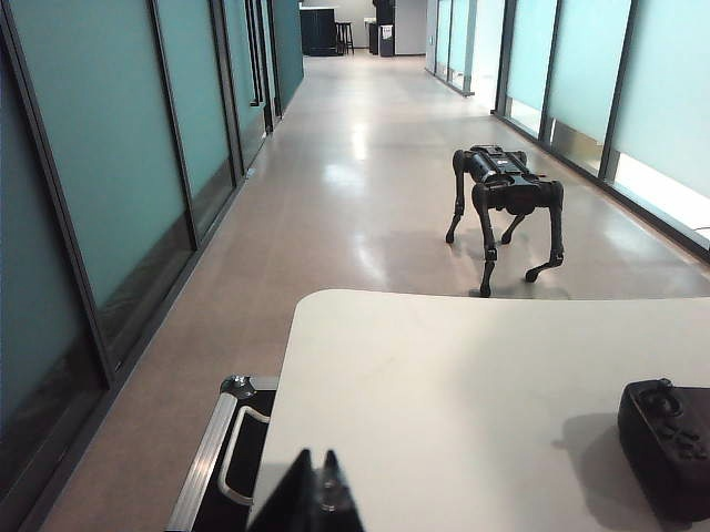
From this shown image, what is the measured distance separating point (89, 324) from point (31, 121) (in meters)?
0.534

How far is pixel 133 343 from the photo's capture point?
167.0 cm

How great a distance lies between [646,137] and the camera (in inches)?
105.26

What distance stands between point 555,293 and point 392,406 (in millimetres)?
1731

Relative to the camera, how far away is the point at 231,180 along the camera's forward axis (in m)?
3.114

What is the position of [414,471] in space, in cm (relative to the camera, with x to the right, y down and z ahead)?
(3.7, 15.2, 37.6)

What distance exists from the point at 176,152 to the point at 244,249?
0.551 meters

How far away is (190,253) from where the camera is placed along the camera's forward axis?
226.3cm

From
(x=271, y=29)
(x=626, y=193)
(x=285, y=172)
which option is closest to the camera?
(x=626, y=193)

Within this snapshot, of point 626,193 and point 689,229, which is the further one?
point 626,193

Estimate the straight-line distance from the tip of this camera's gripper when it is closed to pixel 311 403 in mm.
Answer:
357

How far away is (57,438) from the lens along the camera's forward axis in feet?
4.022

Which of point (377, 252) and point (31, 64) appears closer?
point (31, 64)

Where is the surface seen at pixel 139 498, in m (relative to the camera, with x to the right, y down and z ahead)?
(-0.530, 0.545, 1.191)

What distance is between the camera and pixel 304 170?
3.609m

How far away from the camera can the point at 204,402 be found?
1476 mm

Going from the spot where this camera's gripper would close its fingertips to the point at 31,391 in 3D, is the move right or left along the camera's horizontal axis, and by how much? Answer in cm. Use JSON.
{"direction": "left", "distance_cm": 73.6}

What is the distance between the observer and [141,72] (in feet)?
5.772

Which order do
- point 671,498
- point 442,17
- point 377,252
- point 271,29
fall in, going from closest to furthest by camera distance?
point 671,498, point 377,252, point 271,29, point 442,17

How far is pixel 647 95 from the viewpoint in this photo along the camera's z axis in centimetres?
264.8

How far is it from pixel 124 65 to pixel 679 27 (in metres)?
2.424

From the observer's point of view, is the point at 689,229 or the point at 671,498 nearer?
the point at 671,498

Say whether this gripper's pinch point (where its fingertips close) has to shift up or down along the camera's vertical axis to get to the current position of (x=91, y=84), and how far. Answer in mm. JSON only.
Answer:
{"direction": "up", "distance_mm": 551}

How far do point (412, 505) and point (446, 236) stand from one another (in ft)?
7.237

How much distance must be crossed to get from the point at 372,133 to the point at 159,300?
3.114 metres

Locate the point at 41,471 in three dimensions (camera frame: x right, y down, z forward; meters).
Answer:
(-0.744, 0.472, 1.161)

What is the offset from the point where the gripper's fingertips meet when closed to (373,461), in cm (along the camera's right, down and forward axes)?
(1.6, 11.0, 29.0)
